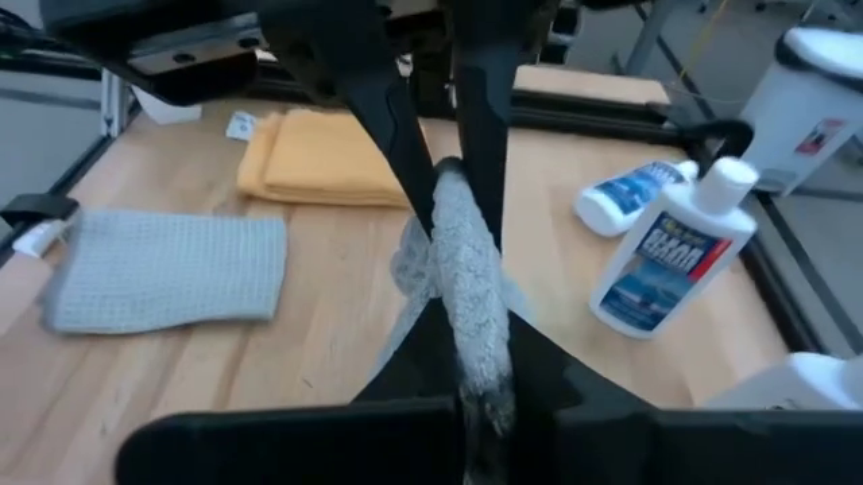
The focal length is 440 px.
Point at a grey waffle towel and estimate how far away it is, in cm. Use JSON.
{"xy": [159, 270], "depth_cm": 34.9}
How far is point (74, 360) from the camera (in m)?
0.31
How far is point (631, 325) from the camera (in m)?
0.36
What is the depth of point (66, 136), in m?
0.42
